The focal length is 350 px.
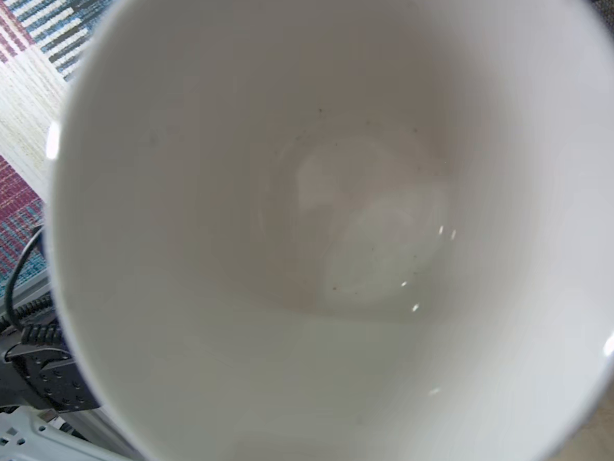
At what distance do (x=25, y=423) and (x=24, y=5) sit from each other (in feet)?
1.690

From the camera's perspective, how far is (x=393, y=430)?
0.230ft

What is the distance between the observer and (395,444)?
6.7 cm

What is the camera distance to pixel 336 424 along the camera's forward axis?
0.246ft

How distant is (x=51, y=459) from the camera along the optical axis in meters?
0.385

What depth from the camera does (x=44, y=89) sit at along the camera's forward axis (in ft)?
1.926

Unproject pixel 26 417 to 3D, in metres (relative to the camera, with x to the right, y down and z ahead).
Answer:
(-0.276, 0.175, 0.397)

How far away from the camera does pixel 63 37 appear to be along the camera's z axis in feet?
1.875

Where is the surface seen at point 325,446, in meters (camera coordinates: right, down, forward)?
(0.004, 0.041, 0.071)

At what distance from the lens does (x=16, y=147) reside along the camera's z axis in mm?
605

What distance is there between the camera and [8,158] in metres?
0.608

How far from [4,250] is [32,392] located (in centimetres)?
43.3

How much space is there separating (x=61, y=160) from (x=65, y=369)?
281mm

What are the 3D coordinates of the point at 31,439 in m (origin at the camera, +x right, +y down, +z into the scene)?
(-0.266, 0.192, 0.388)

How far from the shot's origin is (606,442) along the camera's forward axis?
0.299 metres
